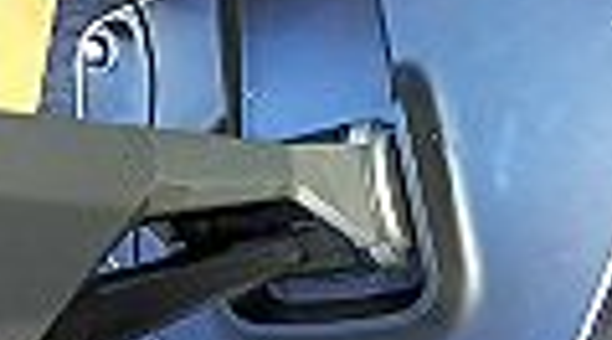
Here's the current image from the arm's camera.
camera to the surface at (383, 69) distance pls
(Unit: centimetres) Return JSON.

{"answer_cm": 45.5}

Which is nearer to us in this shot, the surface at (105, 193) or the surface at (439, 239)? Return JSON.

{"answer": "surface at (105, 193)"}

Say the depth of the surface at (511, 285). (Unit: centimetres) Return JSON.

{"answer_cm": 35.5}

Estimate depth: the surface at (506, 115). (Unit: centimetres) Return JSON.

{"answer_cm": 37.2}

From this vantage point, how far off is the surface at (588, 249) in centimetres? Return JSON.

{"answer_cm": 33.4}

The surface at (516, 162) — depth in centimetres? Return JSON.

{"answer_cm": 36.4}

